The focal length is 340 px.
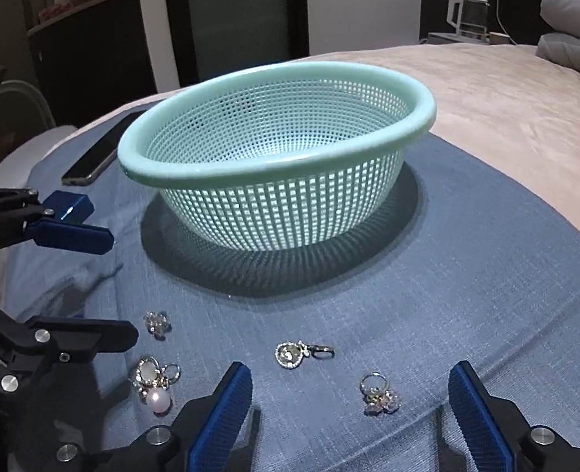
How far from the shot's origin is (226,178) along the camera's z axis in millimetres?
140

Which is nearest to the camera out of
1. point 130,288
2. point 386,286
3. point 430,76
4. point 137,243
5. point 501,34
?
point 386,286

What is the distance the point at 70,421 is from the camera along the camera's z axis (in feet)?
0.46

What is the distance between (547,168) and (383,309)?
0.765 ft

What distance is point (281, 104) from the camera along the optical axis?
0.30 metres

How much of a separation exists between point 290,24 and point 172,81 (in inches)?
25.32

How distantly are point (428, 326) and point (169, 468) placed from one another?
0.439ft

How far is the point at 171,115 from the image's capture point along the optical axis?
254 mm

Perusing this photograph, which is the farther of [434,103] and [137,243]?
[137,243]

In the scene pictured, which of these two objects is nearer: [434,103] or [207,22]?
[434,103]

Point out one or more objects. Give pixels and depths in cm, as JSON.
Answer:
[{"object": "round pendant", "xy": [298, 355], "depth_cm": 15.3}]

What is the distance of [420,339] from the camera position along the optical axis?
149 mm

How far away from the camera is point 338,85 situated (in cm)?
27.8

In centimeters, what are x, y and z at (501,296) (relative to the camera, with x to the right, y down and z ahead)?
(11.3, 3.0, 15.8)

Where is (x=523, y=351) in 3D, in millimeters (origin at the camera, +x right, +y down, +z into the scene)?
(113, 54, 132)

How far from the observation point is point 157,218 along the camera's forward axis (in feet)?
0.83

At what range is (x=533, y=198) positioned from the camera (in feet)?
0.71

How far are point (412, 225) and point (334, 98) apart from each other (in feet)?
0.47
